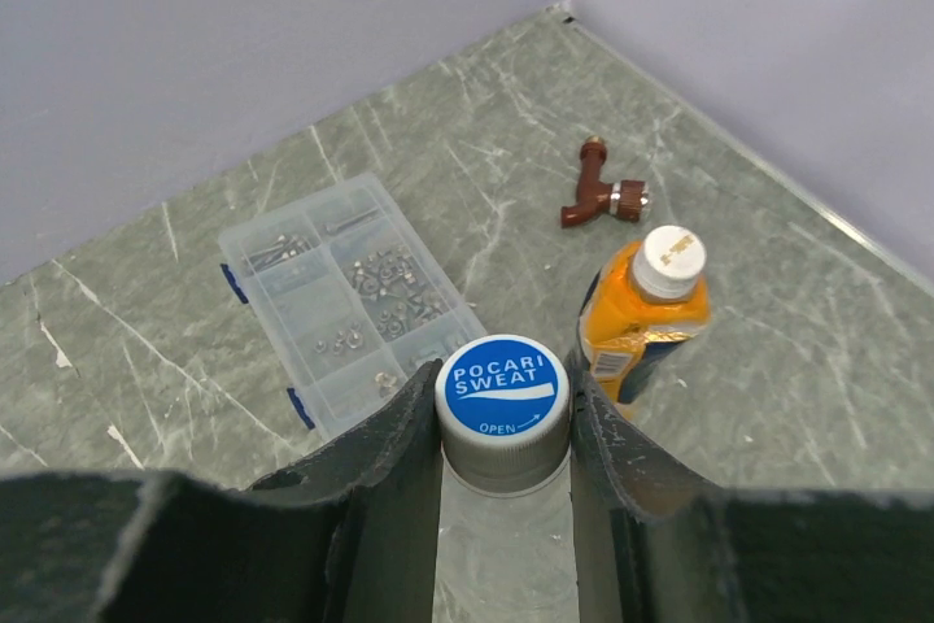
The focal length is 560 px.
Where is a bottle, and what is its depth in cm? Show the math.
Location: (644, 308)
Edge pixels: (600, 271), (681, 343)
Size in the image = √((681 - 600)² + (343 - 271)²) = 108 px
Physical size ≈ 5.7 cm
Depth = focal length · physical size / size in the image = 560 · 5.7 / 108 = 29.6 cm
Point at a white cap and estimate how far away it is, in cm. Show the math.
Location: (503, 386)
Edge pixels: (502, 335), (502, 496)
Size in the image = 496 - 335 = 161 px
Physical size ≈ 3.6 cm
Depth = focal length · physical size / size in the image = 560 · 3.6 / 161 = 12.5 cm
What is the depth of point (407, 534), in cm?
9.0
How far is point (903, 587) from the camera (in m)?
0.030
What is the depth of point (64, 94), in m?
0.386
